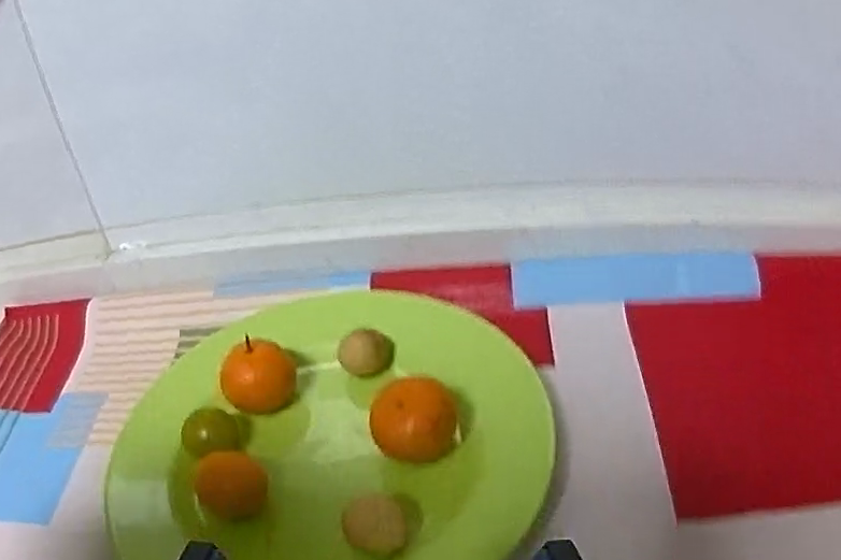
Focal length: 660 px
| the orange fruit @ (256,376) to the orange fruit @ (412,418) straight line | 8.8 centimeters |
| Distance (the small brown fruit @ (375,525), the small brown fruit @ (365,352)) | 10.9 centimeters |
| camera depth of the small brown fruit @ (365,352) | 34.2 centimeters |
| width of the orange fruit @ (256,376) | 3.9 centimeters |
